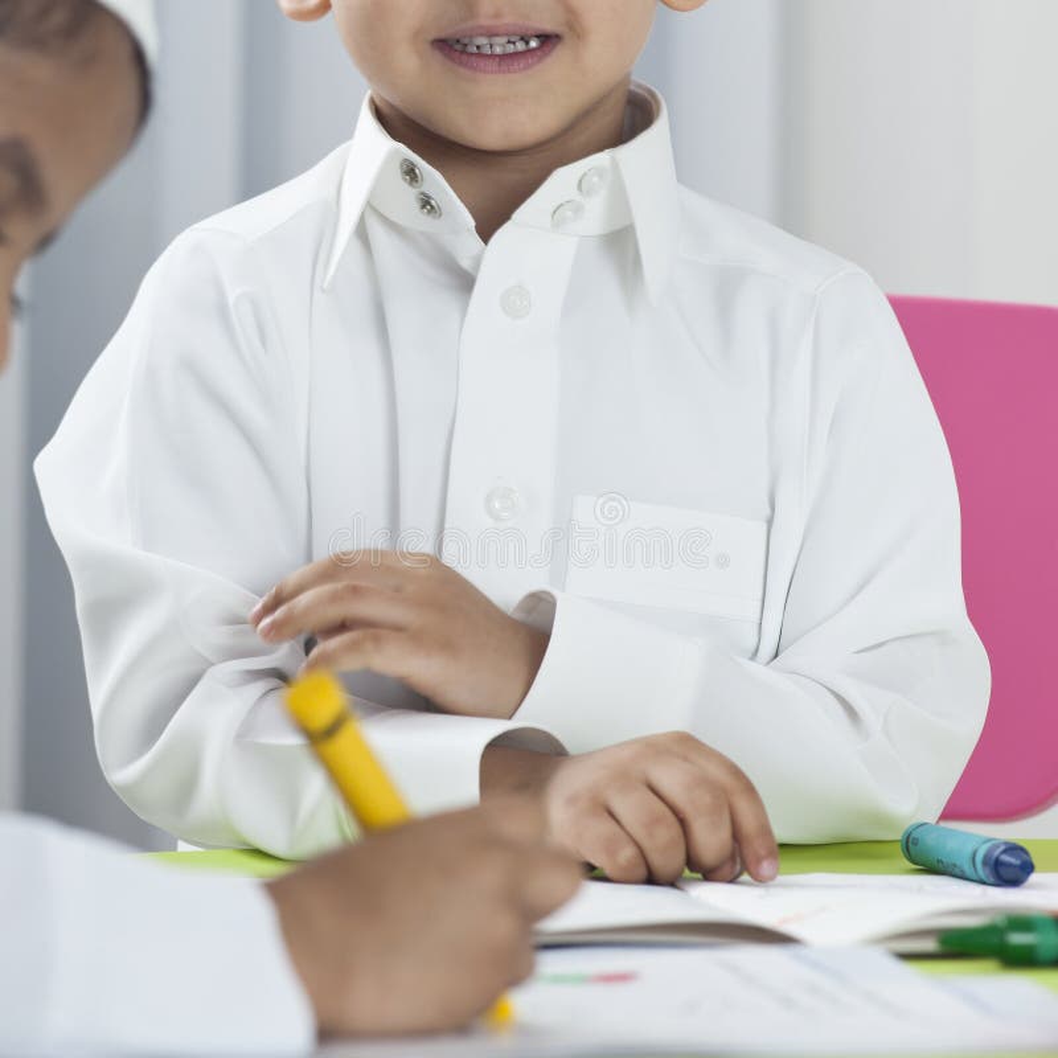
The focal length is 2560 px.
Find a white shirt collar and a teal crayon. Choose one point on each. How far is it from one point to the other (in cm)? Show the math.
White shirt collar: pixel (549, 208), depth ≈ 109.0 cm
Teal crayon: pixel (966, 854), depth ≈ 85.9 cm
Offset in the image plane ≈ 28.2 cm
Depth offset = 109.0 - 85.9 = 23.1 cm
Straight-line distance = √(offset in the image plane² + depth offset²) = √(28.2² + 23.1²) = 36.5 cm
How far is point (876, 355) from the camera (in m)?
1.118
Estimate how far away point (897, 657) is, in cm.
105.0
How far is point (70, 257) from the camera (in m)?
1.473
